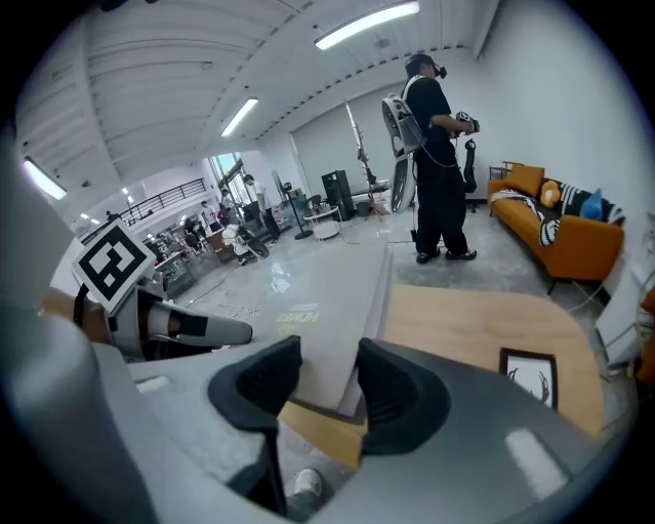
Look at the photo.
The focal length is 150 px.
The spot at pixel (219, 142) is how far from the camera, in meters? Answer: The depth is 2.809 meters.
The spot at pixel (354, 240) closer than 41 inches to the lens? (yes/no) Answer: No.
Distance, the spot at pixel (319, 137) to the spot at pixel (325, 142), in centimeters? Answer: It's about 20.9 centimeters.
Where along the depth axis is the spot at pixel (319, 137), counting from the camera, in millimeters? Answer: I'd estimate 3259 millimeters.
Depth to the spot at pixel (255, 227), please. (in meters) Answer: The depth is 4.548 meters.
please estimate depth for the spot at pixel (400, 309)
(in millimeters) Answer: About 429 millimeters.
